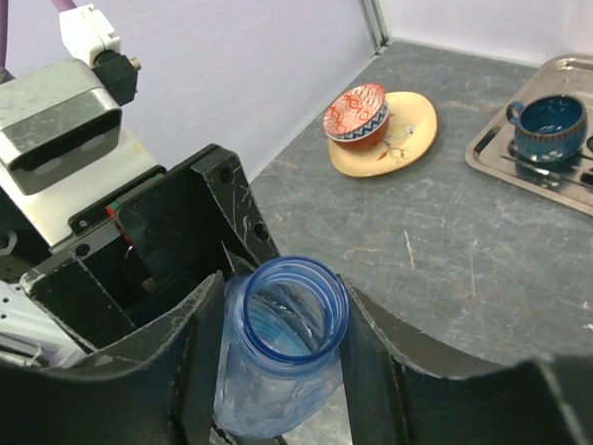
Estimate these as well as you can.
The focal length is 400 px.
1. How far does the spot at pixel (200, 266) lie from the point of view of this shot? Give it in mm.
Approximately 205 millimetres
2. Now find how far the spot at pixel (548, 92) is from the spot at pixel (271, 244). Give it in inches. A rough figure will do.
Approximately 25 inches
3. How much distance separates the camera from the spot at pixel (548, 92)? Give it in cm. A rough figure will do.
Approximately 63 centimetres
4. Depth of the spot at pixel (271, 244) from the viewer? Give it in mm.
Approximately 202 millimetres
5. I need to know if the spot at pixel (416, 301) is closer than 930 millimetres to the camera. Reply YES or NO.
YES
